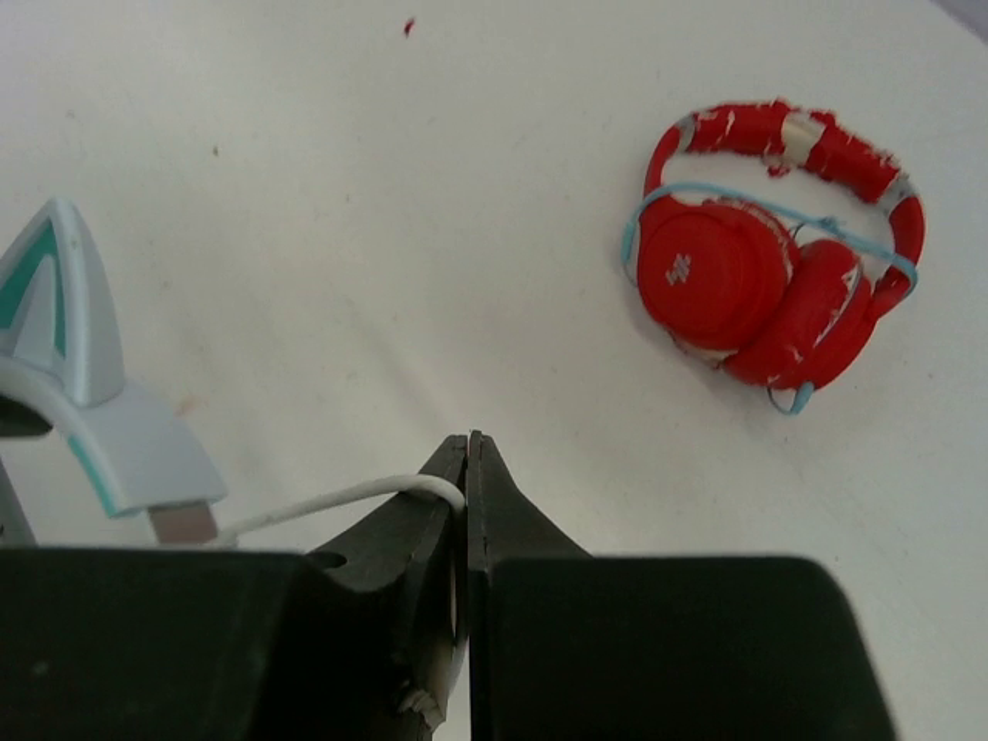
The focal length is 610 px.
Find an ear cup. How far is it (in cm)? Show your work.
Pixel: (818, 331)
Edge pixels: (771, 386), (858, 260)
Apparent size = √((858 - 771)² + (386 - 260)²) = 153 px
Physical size ≈ 7.3 cm
Depth = focal length · physical size / apparent size = 610 · 7.3 / 153 = 29.1 cm
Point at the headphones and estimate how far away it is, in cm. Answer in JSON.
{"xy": [777, 312], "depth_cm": 29.8}
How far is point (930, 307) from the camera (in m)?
0.366
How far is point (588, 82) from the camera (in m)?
0.427
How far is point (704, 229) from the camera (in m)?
0.314
